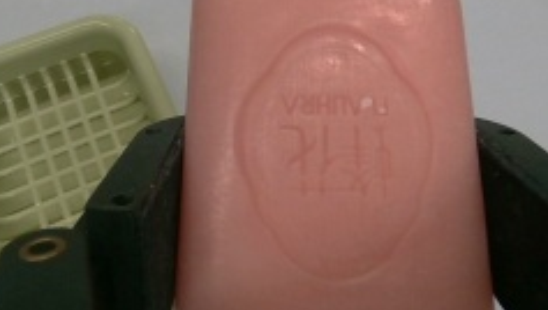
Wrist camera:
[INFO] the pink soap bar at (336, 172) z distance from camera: 3.0 inches
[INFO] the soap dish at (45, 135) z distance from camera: 7.9 inches
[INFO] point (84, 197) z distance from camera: 7.5 inches
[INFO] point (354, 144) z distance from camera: 3.0 inches
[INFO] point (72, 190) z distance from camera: 7.6 inches
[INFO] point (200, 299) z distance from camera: 3.0 inches
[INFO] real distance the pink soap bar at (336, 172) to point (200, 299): 1.1 inches
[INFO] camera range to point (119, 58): 8.3 inches
